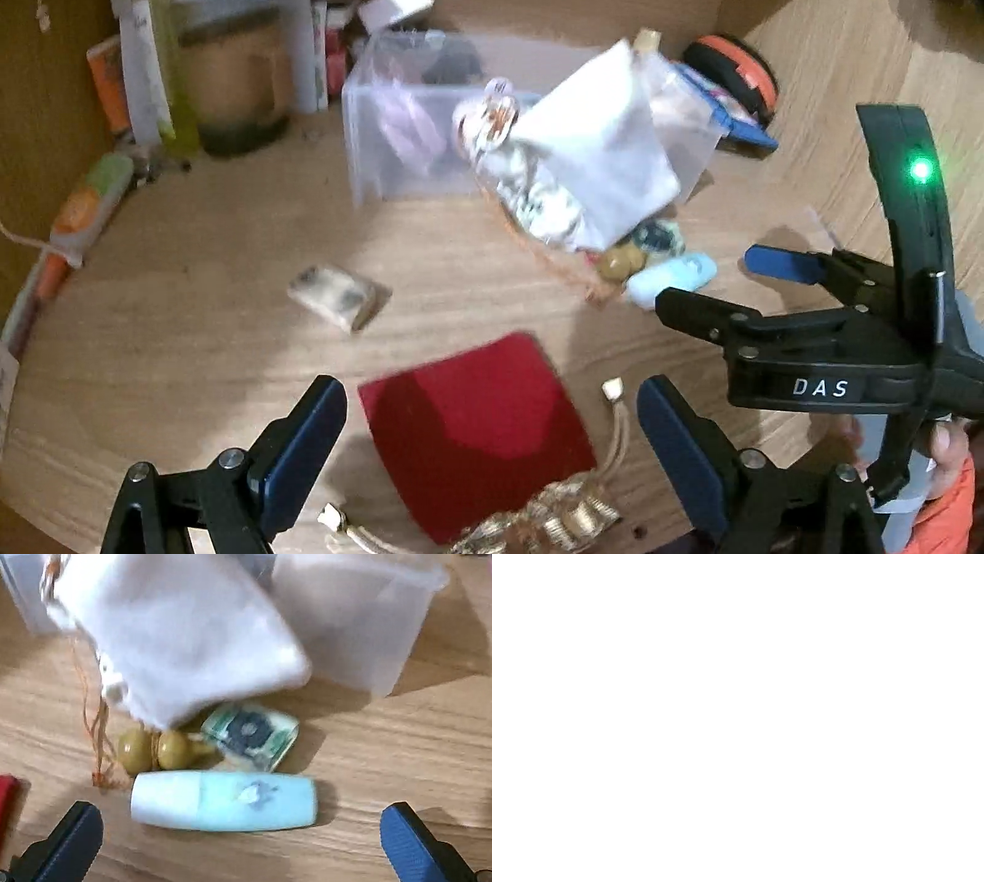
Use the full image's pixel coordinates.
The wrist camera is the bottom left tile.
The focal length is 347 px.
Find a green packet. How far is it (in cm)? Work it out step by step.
Location: (250, 734)
Edge pixels: (234, 757), (262, 706)
Span in the image = sqrt((262 - 234)**2 + (757 - 706)**2) = 58 px
Physical span ~ 2.5 cm
Depth = focal length * physical span / span in the image = 347 * 2.5 / 58 = 15.0 cm
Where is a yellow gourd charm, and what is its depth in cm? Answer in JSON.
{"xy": [156, 750], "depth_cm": 14.2}
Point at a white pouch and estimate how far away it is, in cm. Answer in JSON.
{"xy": [178, 630], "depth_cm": 12.8}
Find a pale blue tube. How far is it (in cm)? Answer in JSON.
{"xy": [226, 802], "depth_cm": 12.5}
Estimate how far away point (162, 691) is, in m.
0.140
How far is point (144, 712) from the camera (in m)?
0.157
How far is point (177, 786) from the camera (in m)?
0.129
